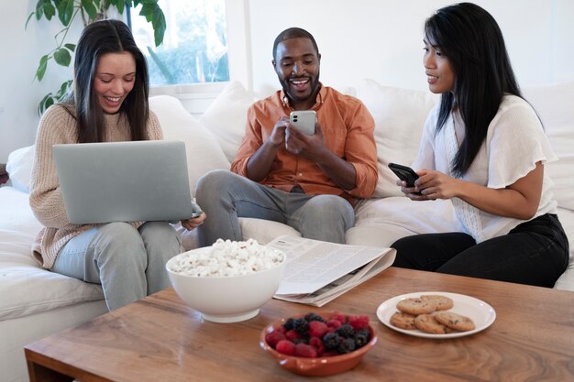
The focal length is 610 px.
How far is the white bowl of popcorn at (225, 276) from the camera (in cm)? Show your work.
Edges: (165, 267), (285, 267)
Physical size ~ 20.0 cm
Apparent size = 285 - 165 = 120 px
Distance = focal length * physical size / apparent size = 610 * 20.0 / 120 = 101.7 cm
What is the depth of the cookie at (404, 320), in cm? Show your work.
Edges: (389, 321), (415, 327)
Physical size ~ 4.3 cm
Apparent size = sqrt((415 - 389)**2 + (327 - 321)**2) = 27 px
Distance = focal length * physical size / apparent size = 610 * 4.3 / 27 = 97.1 cm
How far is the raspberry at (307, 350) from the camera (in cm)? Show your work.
Edges: (295, 350), (317, 352)
Physical size ~ 3.0 cm
Apparent size = sqrt((317 - 295)**2 + (352 - 350)**2) = 22 px
Distance = focal length * physical size / apparent size = 610 * 3.0 / 22 = 83.2 cm
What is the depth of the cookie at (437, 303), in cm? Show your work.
Edges: (422, 300), (453, 300)
Physical size ~ 5.2 cm
Apparent size = 453 - 422 = 31 px
Distance = focal length * physical size / apparent size = 610 * 5.2 / 31 = 102.3 cm
